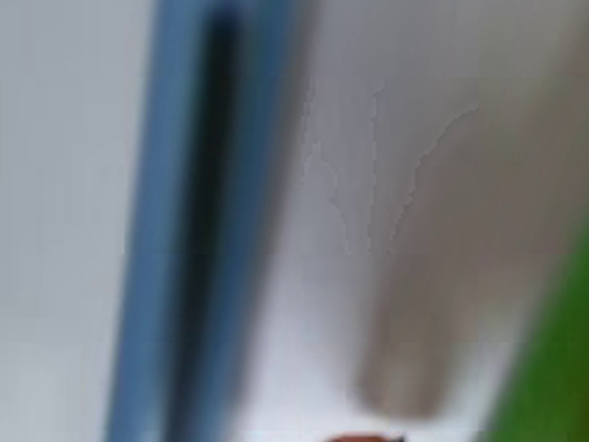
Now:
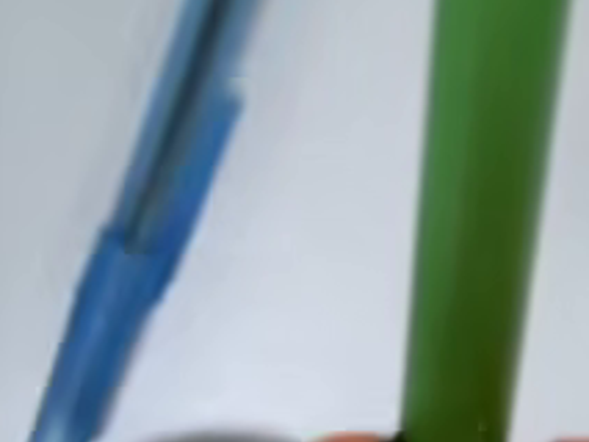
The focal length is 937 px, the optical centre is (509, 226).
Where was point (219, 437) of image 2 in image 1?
out of view
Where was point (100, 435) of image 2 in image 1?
out of view
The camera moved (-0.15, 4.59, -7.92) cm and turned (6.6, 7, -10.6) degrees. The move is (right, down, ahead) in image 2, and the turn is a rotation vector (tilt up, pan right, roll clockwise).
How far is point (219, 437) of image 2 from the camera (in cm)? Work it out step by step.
Match in image 1: out of view, so can't triangulate
Estimated depth ≈ 15.9 cm
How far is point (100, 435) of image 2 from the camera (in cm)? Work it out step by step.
Match in image 1: out of view, so can't triangulate
Estimated depth ≈ 15.9 cm
